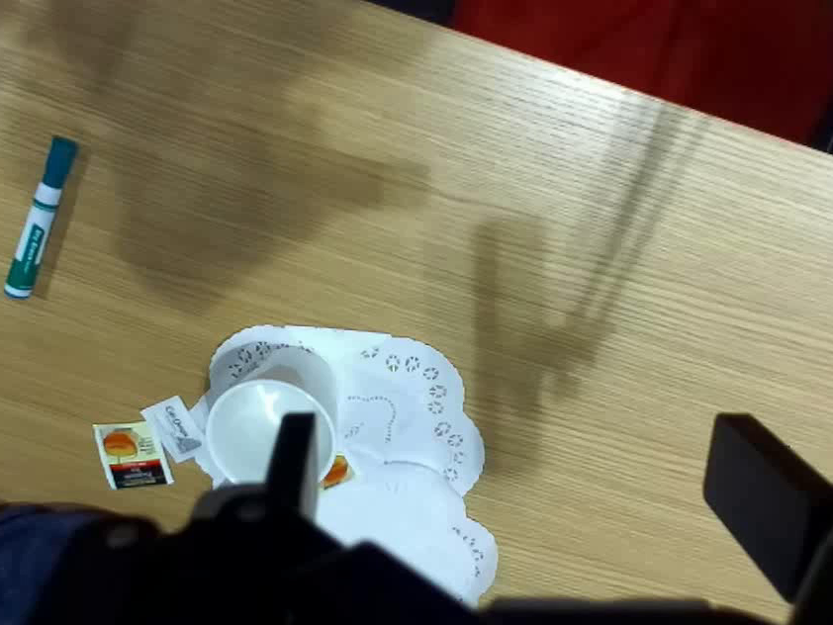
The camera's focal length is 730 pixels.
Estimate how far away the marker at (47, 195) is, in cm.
59.0
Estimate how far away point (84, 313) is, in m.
0.594
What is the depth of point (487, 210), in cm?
54.3
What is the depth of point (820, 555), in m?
0.097
